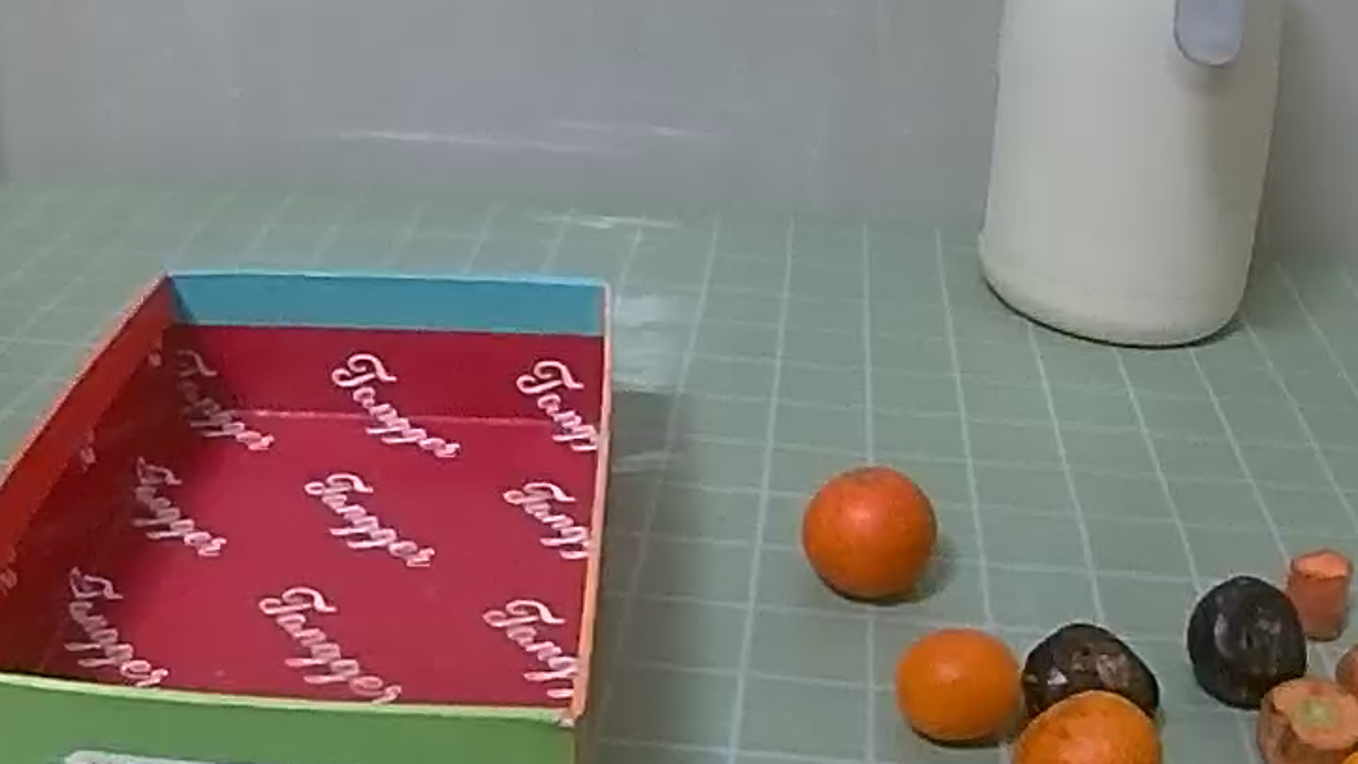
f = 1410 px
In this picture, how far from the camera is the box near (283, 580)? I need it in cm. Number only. 42.8
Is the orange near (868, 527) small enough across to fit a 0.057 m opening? yes
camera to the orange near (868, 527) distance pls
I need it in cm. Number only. 41.2
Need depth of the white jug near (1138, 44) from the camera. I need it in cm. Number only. 52.1
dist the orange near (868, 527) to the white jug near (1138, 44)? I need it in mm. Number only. 258
